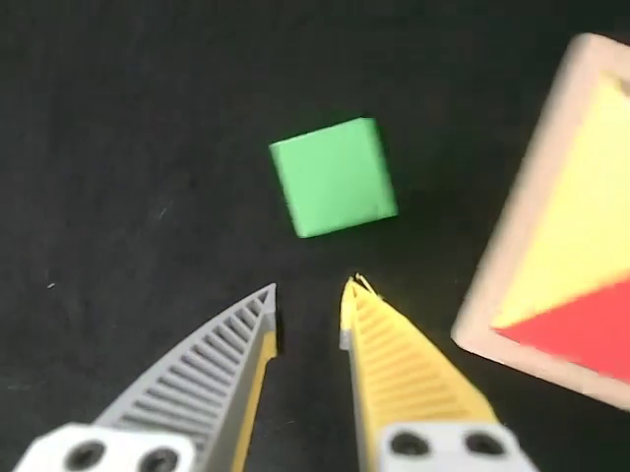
Question: Can you tell how far the spot at pixel (34, 428) is from the camera?
Answer: 18.7 centimetres

Question: depth of the spot at pixel (558, 71)
Answer: 15.7 centimetres

Question: Please estimate how far the spot at pixel (481, 295) lies from the spot at pixel (542, 35).
Answer: 9.4 centimetres

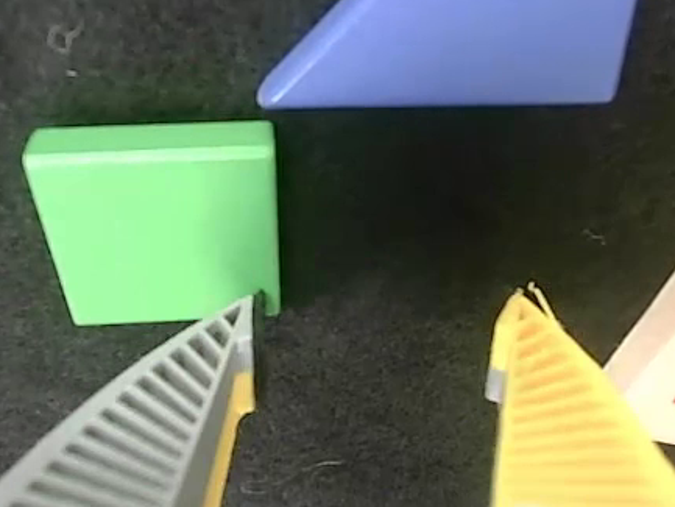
Question: Can you tell how far the green square at (151, 222) is from the camera?
Answer: 10.6 centimetres

Question: depth of the spot at pixel (97, 328)
Answer: 13.0 centimetres

Question: Please estimate how far the green square at (151, 222) lies from the spot at pixel (75, 105).
Answer: 2.1 centimetres

